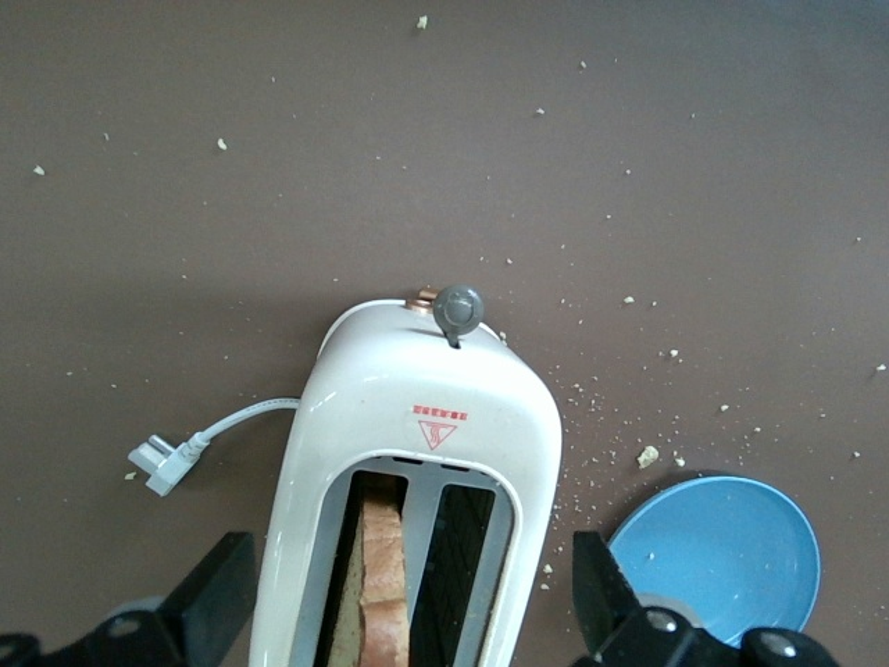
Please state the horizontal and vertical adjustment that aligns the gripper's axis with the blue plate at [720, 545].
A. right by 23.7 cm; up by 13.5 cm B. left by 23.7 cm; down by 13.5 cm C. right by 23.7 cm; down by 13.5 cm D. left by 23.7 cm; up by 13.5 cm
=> C
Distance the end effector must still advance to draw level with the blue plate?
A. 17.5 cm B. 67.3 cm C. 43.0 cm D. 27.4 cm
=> D
